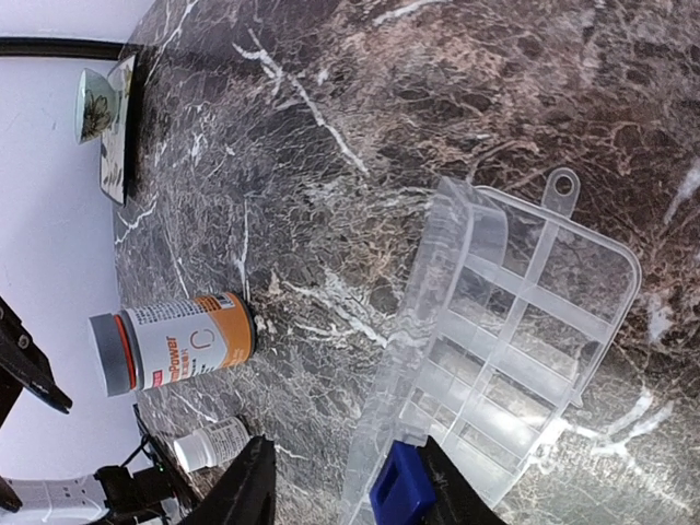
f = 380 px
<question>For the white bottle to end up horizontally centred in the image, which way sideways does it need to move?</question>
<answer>right</answer>
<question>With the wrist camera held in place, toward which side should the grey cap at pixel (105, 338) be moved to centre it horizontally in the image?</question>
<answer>right</answer>
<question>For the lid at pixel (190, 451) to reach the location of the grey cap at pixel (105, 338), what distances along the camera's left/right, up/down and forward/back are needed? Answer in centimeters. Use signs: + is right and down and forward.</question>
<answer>-1.8, -10.2, -6.8</answer>
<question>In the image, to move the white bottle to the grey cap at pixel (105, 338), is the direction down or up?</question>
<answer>up</answer>
